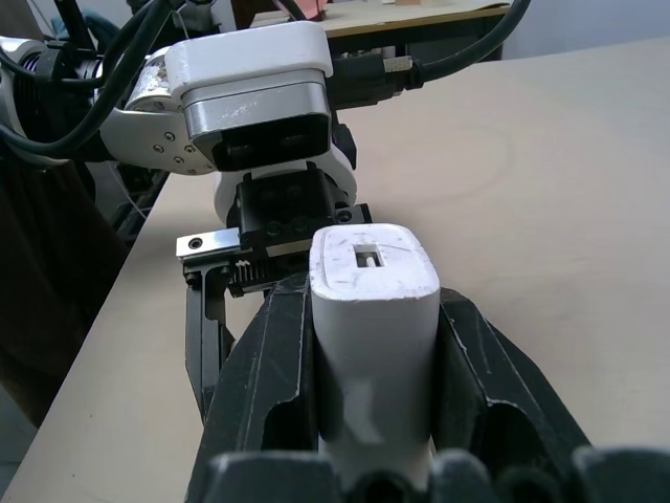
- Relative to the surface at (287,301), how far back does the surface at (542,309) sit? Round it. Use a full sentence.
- From the viewpoint, the surface at (542,309) is farther than the surface at (287,301) by approximately 11 centimeters.
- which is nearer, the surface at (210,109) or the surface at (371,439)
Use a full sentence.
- In the comparison between the surface at (210,109) and the surface at (371,439), the closer to the camera is the surface at (371,439).
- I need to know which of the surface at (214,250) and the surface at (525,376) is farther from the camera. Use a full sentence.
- Comparing how far the surface at (214,250) and the surface at (525,376) are from the camera, the farther is the surface at (214,250).
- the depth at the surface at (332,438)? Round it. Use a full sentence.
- In camera coordinates, the surface at (332,438) has a depth of 8 centimeters.
